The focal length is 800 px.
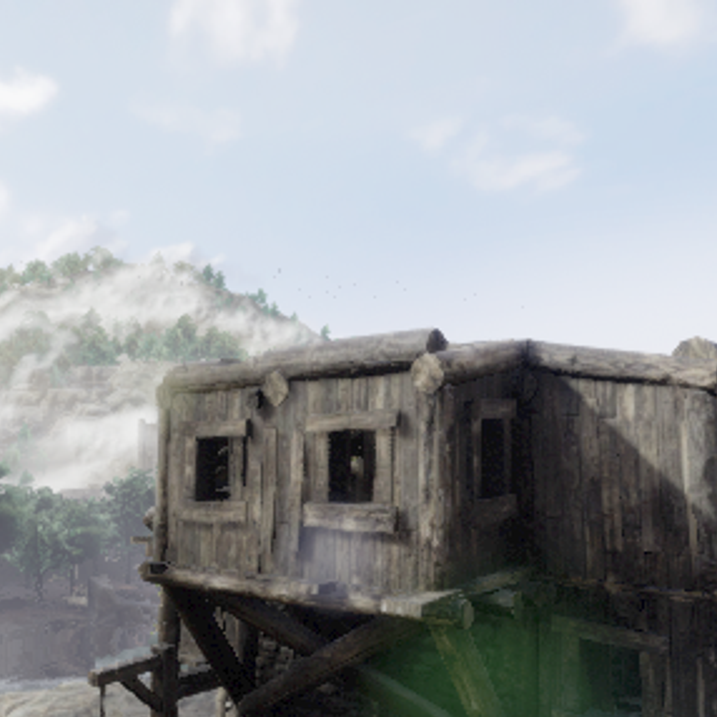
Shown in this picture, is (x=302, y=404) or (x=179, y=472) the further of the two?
(x=179, y=472)

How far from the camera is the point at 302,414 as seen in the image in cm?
1045

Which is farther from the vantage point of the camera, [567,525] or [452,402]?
[567,525]

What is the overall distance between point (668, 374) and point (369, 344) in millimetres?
3563

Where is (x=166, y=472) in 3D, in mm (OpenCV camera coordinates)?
(-2913, 1770, 11656)

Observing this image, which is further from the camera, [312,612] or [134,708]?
[134,708]

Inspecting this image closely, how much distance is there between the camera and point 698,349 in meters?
10.4

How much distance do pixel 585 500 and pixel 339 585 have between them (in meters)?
3.36

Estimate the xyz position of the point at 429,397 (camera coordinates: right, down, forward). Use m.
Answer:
(0.75, 0.52, 9.44)

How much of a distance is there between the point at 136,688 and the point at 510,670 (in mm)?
5086

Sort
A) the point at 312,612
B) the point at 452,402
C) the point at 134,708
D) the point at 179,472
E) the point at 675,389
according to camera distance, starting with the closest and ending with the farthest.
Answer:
1. the point at 452,402
2. the point at 675,389
3. the point at 179,472
4. the point at 312,612
5. the point at 134,708

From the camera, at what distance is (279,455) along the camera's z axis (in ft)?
34.6

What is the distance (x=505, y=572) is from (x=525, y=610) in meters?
0.95

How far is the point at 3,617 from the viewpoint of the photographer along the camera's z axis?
54968mm

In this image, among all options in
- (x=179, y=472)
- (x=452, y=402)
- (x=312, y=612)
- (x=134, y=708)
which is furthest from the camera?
(x=134, y=708)

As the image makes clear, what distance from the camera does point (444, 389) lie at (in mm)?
9450

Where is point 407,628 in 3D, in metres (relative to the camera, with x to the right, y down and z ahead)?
(0.54, 3.23, 9.33)

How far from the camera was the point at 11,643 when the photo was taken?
164ft

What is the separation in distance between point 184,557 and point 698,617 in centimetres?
662

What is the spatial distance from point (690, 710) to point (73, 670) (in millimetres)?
46723

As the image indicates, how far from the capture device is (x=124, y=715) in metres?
27.2

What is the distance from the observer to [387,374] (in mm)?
9848

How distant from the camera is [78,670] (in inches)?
1877
